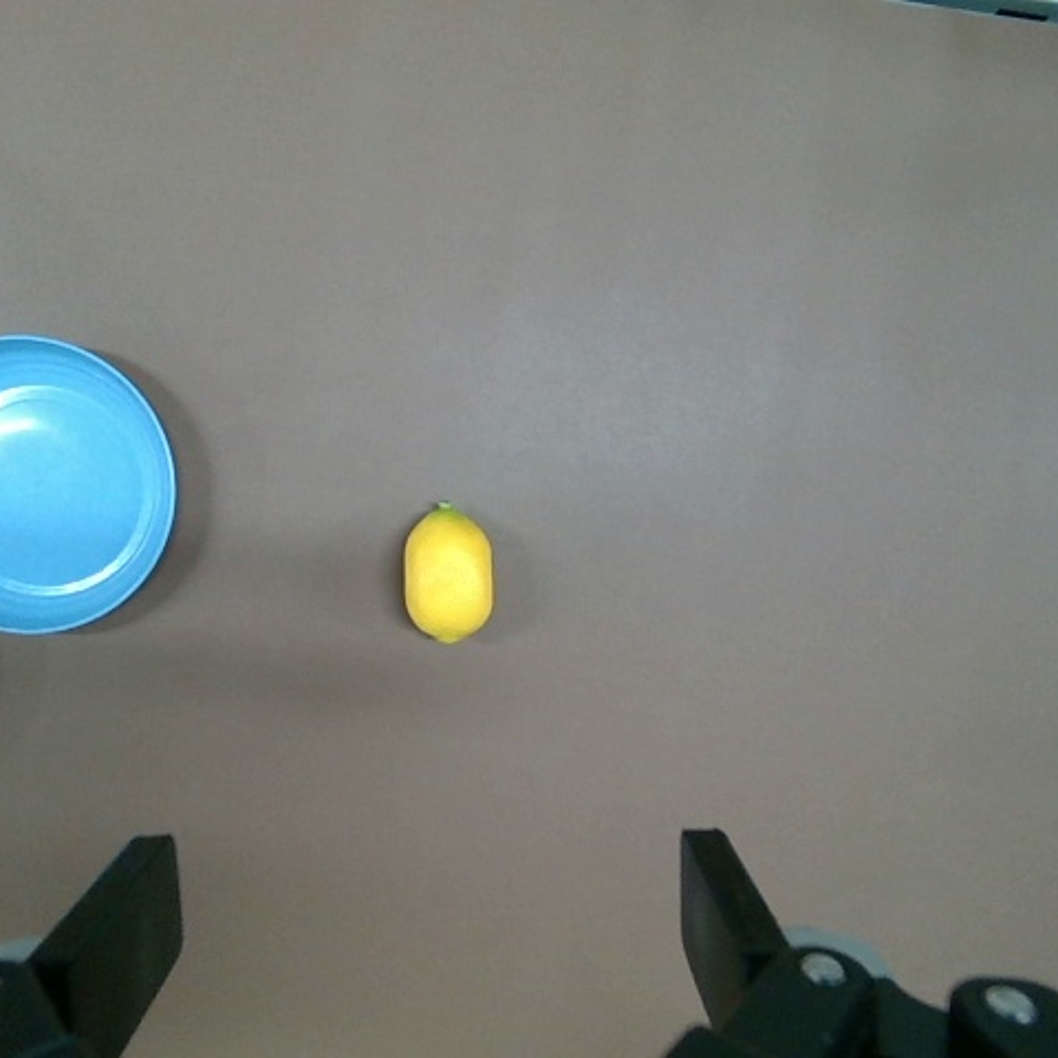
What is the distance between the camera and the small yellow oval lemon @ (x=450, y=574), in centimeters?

about 54 centimeters

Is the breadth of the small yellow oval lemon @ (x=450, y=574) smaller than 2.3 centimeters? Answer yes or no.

no

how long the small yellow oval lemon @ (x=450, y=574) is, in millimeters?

about 91 millimeters

